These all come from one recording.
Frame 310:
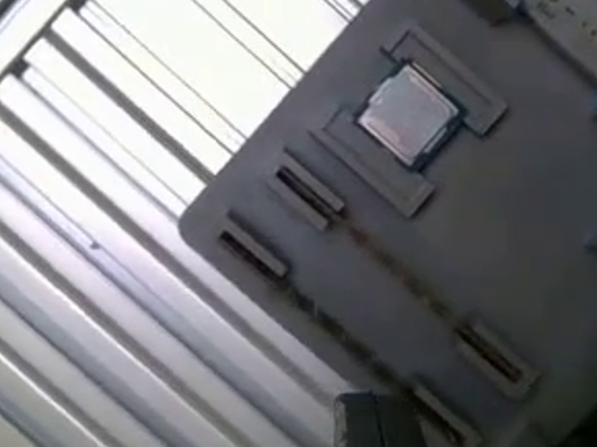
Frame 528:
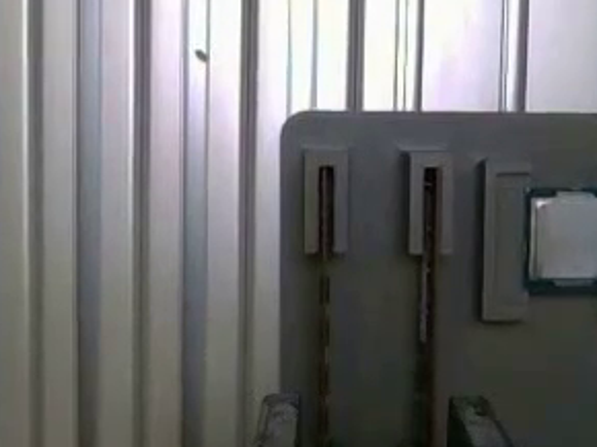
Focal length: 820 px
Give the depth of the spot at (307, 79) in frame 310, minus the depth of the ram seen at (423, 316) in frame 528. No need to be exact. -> 5 cm
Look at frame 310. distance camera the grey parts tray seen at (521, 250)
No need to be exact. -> 36 cm
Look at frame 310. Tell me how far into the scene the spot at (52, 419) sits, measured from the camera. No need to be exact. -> 37 cm
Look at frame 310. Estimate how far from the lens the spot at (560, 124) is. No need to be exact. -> 35 cm
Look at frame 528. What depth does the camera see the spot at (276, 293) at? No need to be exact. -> 31 cm
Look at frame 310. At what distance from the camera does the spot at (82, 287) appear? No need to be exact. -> 37 cm
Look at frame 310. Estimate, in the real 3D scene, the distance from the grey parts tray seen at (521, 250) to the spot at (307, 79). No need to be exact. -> 12 cm
